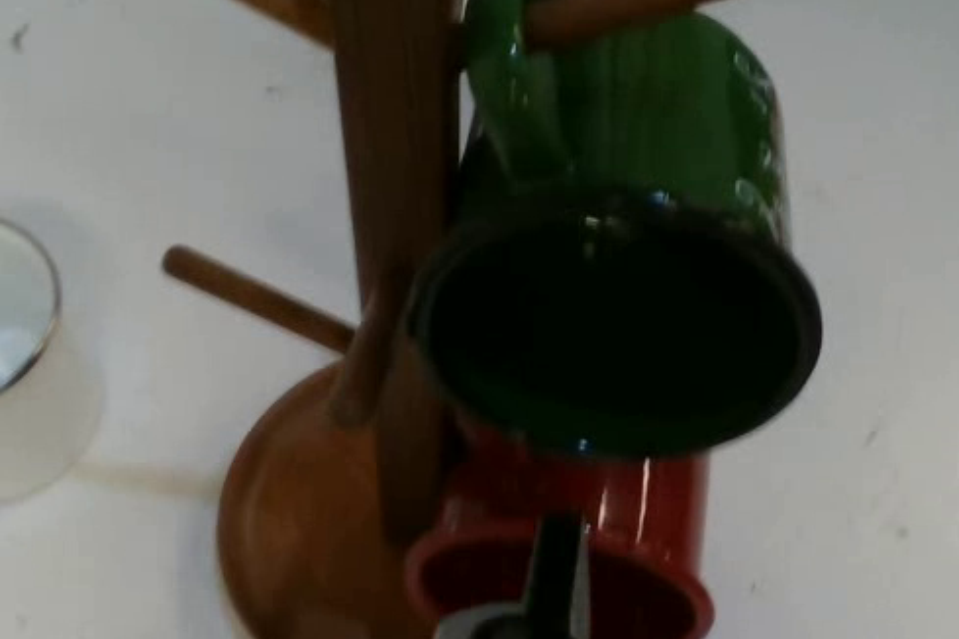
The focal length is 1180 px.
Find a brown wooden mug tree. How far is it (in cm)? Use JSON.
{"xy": [334, 483], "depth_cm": 45.9}
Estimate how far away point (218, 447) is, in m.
0.482
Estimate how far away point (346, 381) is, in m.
0.242
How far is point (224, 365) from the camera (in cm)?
50.1
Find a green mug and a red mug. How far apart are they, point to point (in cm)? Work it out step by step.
Green mug: at (616, 306), depth ≈ 29.0 cm
Red mug: at (642, 508), depth ≈ 34.2 cm
Difference in the image plane ≈ 5.8 cm
Depth difference = 34.2 − 29.0 = 5.2 cm
Distance = √(difference in the image plane² + depth difference²) = √(5.8² + 5.2²) = 7.8 cm
